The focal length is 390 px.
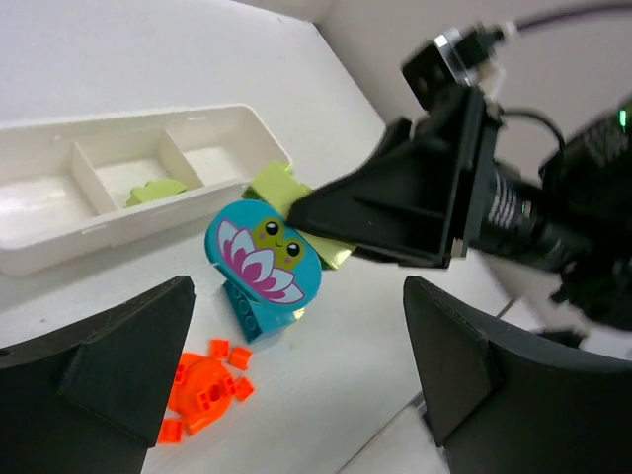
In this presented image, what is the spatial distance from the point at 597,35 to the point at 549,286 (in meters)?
0.394

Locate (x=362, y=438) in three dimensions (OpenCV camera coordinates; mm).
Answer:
(43, 190, 371)

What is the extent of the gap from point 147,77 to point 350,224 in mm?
389

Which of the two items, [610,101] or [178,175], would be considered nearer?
[178,175]

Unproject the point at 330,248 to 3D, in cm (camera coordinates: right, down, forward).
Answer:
(0.6, 0.3, 20.1)

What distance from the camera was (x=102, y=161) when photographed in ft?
1.155

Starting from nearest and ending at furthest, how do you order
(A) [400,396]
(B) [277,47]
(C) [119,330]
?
1. (C) [119,330]
2. (A) [400,396]
3. (B) [277,47]

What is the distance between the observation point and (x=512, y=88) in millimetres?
642

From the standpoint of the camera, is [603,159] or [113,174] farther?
[113,174]

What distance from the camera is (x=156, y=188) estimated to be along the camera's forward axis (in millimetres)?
339

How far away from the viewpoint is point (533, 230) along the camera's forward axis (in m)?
0.240

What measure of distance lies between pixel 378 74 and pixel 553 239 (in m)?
0.662

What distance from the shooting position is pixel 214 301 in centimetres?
35.8

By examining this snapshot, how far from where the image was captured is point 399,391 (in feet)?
1.402

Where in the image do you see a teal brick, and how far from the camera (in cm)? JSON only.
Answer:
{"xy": [264, 259], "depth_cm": 18.8}

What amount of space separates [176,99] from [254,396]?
35.6 centimetres

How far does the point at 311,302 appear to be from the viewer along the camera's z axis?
0.423 meters

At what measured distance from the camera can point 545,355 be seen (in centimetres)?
7.4
